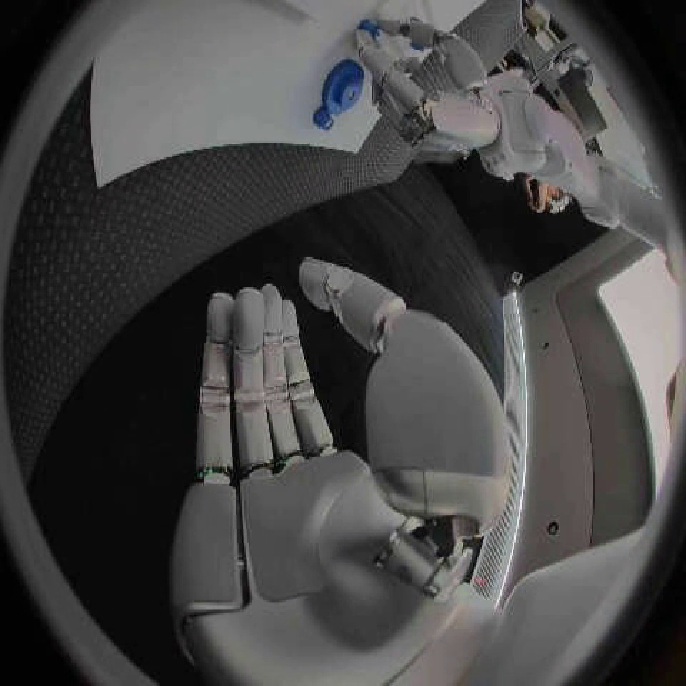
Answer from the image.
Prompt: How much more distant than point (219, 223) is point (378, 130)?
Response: Approx. 8.4cm

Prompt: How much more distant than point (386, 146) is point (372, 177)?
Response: Approx. 10.5cm

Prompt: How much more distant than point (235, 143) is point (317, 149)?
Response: Approx. 9.8cm

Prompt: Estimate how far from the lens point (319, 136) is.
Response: Approx. 20.2cm

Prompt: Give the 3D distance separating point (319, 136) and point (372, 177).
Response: Approx. 32.3cm

